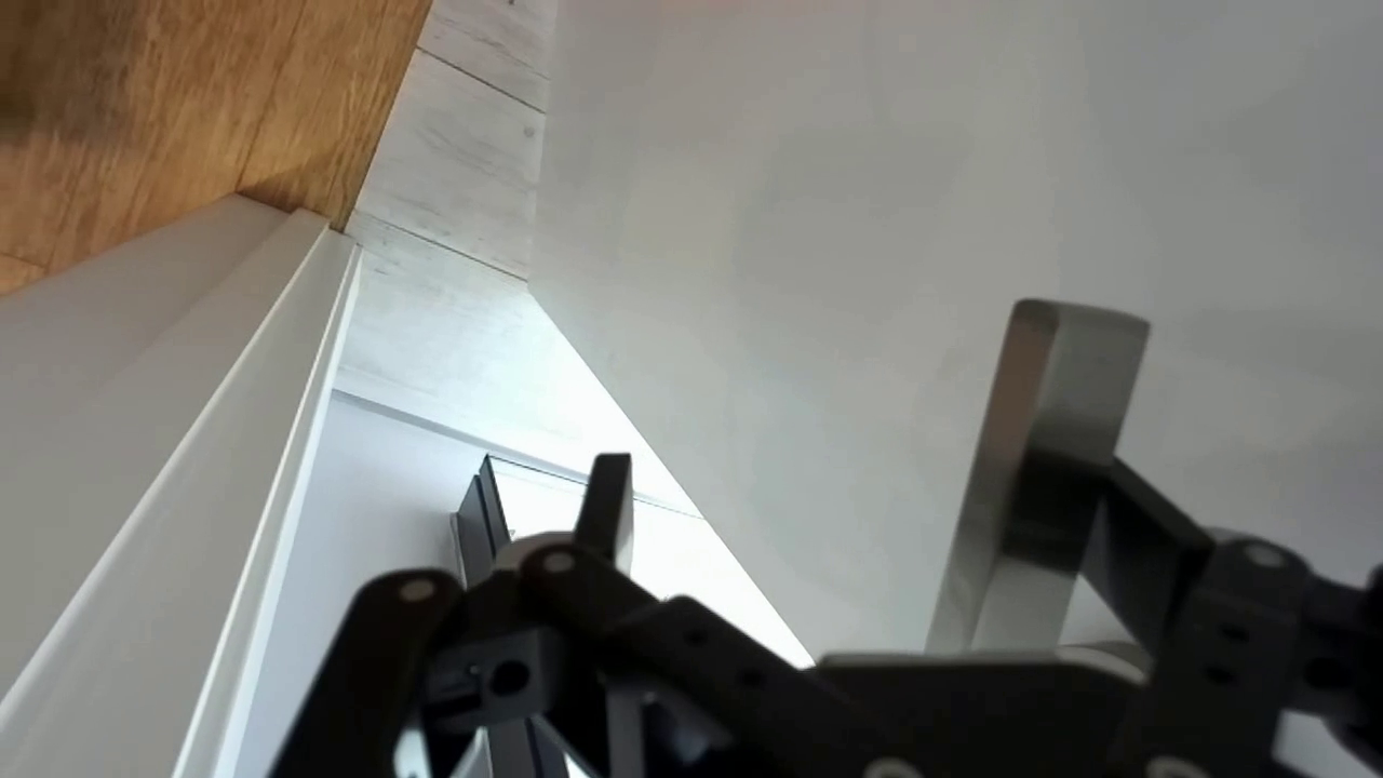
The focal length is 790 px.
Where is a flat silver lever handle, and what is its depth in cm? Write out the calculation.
Location: (1070, 415)
Endpoints: (971, 468), (1083, 498)
Span in pixels = √((1083 - 971)² + (498 - 468)²) = 116 px
Real span ≈ 2.1 cm
Distance from the camera = focal length · real span / span in pixels = 790 · 2.1 / 116 = 14.3 cm
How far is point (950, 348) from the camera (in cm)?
30.3
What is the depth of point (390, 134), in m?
0.972
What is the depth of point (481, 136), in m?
1.002
